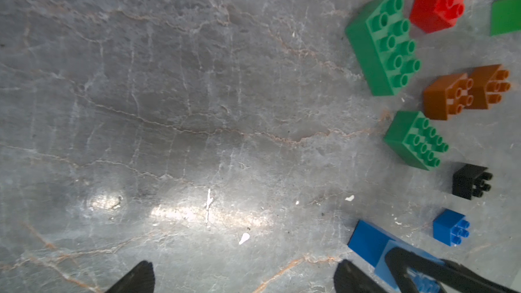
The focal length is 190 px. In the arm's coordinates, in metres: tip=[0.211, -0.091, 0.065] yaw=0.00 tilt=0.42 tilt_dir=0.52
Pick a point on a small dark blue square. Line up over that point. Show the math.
Small dark blue square: pixel (450, 226)
Spot straight below the gripper: (215, 209)
Error right in the image ≈ 0.304 m
Error up in the image ≈ -0.072 m
Image right, in the arm's axes = (cos(yaw), sin(yaw)) = (cos(0.00), sin(0.00)) = (1.000, 0.000)
Image up, in the arm's axes = (-sin(yaw), cos(yaw)) = (0.000, 1.000)
Move = error right * image right + error up * image up = 0.304 * (1.000, 0.000) + (-0.072) * (0.000, 1.000) = (0.304, -0.072) m
Target = tip + move = (0.211, -0.091) + (0.304, -0.072) = (0.515, -0.163) m
Distance to move = sqrt(0.304^2 + (-0.072)^2) = 0.312 m
Lined up before the move (within 0.02 m)? 0.312 >= 0.02, so no
